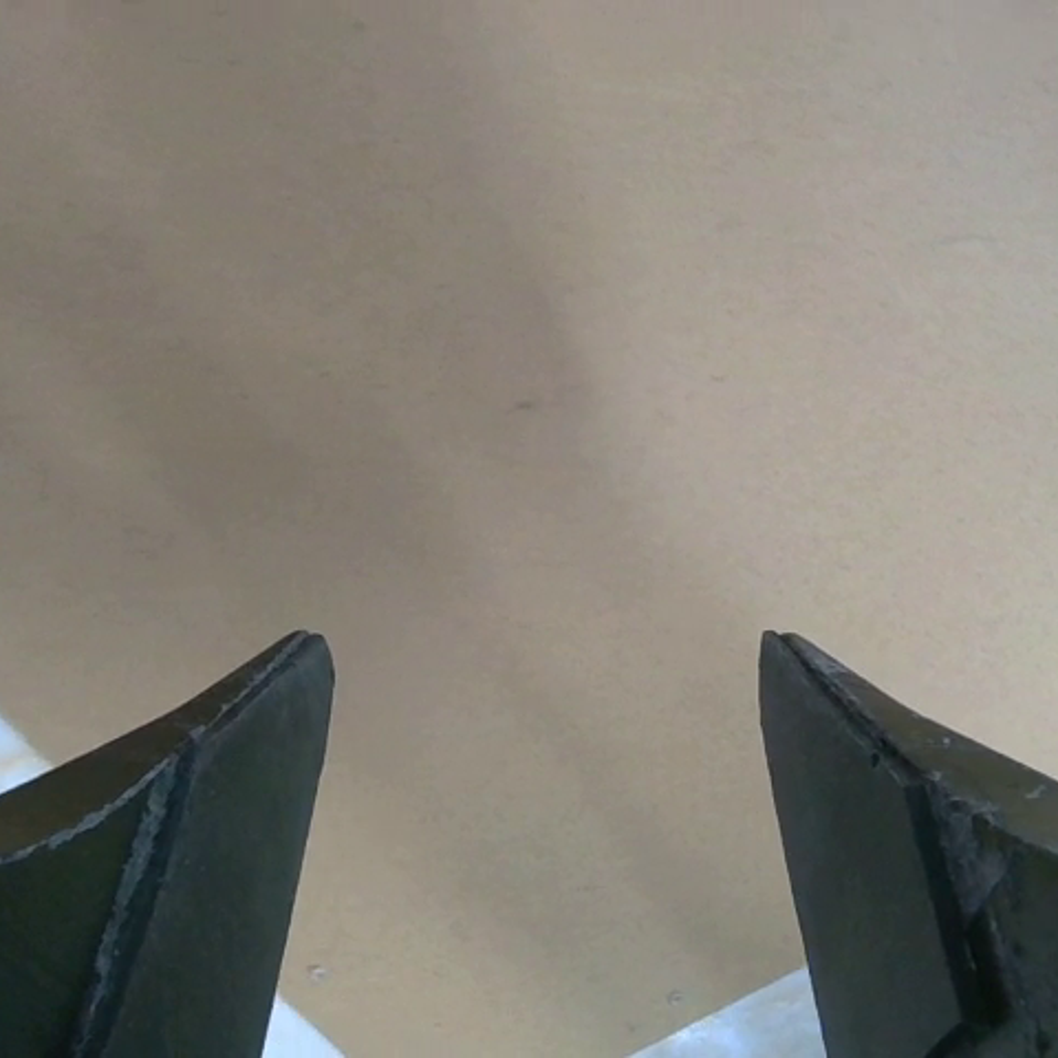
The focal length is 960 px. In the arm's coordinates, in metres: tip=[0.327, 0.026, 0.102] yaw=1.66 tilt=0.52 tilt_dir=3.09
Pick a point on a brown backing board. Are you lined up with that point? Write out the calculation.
Brown backing board: pixel (536, 342)
Going straight down, the gripper lands at: (514, 487)
Error right in the picture ≈ 0.005 m
Error up in the picture ≈ 0.035 m
Picture right, in the arm's axes = (cos(yaw), sin(yaw)) = (cos(1.66), sin(1.66)) = (-0.089, 0.996)
Picture up, in the arm's axes = (-sin(yaw), cos(yaw)) = (-0.996, -0.089)
Move = error right × picture right + error up × picture up = 0.005 × (-0.089, 0.996) + 0.035 × (-0.996, -0.089) = (-0.035, 0.002) m
Target = tip + move = (0.327, 0.026) + (-0.035, 0.002) = (0.292, 0.028) m
Distance to move = √((-0.035)² + 0.002²) = 0.035 m
Lined up (within 0.02 m)? 0.035 ≥ 0.02, so no
